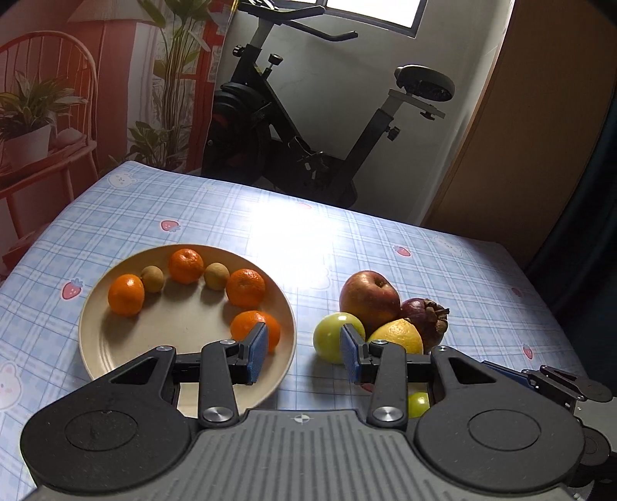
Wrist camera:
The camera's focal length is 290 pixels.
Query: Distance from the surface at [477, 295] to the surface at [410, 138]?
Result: 93.7 cm.
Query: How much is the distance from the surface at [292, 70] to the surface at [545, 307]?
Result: 131.2 cm.
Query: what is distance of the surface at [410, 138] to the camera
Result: 111.1 cm.
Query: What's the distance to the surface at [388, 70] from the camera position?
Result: 97.9 cm.
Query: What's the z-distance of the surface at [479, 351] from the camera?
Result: 31.2 cm.
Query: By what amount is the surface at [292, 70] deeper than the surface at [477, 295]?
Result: 71.2 cm.
